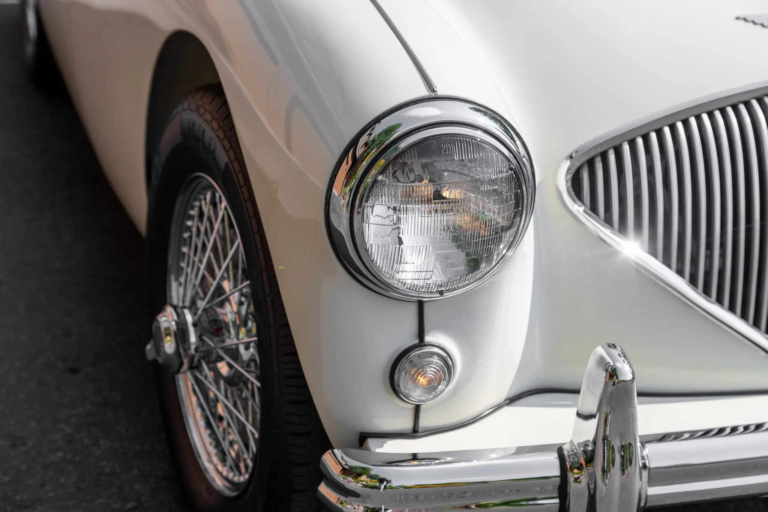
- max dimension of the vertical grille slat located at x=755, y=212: 0.24 m
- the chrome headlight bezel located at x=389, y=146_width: 0.20 m
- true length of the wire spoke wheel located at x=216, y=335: 0.42 m
